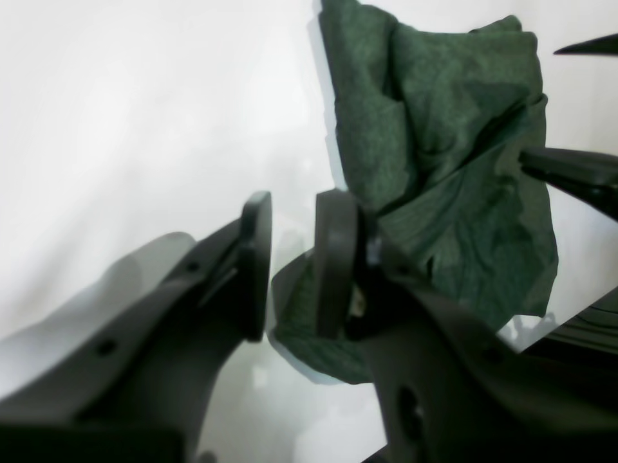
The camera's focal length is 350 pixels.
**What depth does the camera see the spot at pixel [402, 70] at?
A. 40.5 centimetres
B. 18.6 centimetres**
B

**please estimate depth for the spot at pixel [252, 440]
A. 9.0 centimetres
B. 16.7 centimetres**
B

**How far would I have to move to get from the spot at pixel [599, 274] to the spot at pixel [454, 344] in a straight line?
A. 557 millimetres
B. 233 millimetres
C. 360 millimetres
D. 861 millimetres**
A

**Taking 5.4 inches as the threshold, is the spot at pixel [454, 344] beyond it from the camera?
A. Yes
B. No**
B

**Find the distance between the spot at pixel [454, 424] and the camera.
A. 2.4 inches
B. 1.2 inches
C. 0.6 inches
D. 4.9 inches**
A

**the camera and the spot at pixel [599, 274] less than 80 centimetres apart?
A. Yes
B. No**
A

